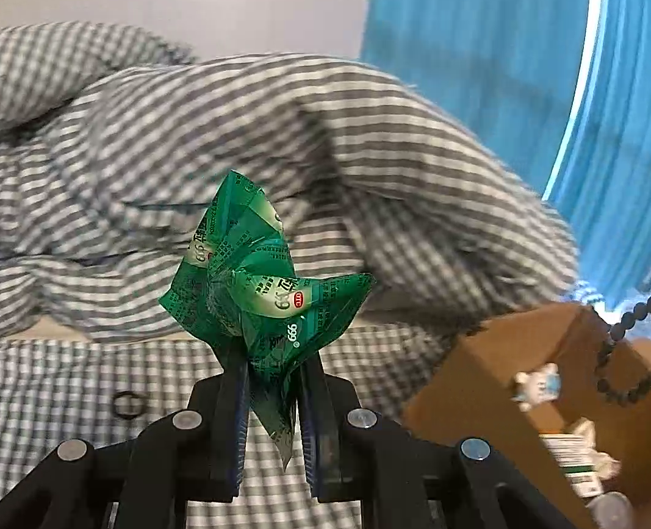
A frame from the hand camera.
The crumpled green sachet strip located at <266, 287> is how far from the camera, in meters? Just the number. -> 0.103
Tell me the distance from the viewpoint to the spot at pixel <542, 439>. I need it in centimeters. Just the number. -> 23.3
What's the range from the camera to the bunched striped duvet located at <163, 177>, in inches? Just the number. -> 13.9
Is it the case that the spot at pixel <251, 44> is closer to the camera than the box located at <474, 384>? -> No
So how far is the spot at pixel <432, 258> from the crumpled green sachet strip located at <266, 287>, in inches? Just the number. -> 14.0
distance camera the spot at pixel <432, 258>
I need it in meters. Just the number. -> 0.428
